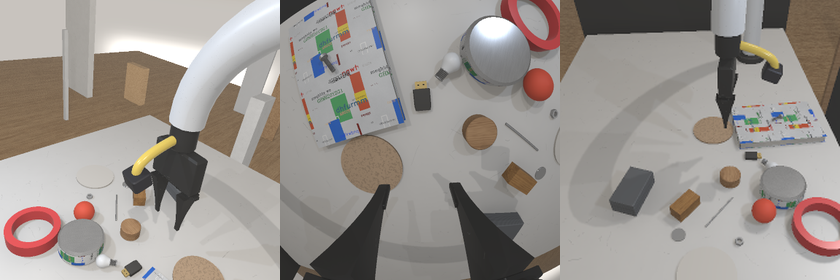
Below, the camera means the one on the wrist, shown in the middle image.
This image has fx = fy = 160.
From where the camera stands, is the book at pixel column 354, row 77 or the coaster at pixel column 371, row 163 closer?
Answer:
the book
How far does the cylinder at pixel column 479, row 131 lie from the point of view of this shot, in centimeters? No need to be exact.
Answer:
18 cm
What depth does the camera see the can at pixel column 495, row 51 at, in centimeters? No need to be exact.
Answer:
14 cm
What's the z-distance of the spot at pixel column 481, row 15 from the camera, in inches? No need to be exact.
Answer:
6 in
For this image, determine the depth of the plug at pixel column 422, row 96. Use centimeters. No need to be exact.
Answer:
19 cm
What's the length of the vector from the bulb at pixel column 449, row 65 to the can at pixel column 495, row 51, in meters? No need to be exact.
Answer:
0.05 m
